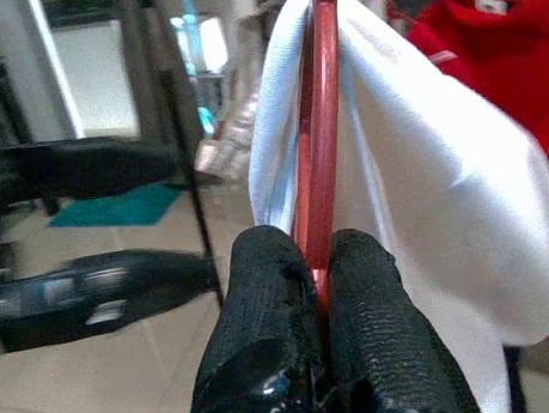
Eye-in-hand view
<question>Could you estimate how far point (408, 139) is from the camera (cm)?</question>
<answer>13.4 centimetres</answer>
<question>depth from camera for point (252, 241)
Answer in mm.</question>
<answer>86 millimetres</answer>
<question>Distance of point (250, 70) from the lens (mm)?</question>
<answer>882 millimetres</answer>
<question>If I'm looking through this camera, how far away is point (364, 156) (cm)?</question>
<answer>13.6 centimetres</answer>
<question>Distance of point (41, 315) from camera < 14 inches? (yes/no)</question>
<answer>yes</answer>
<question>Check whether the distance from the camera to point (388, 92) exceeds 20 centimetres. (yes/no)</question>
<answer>no</answer>
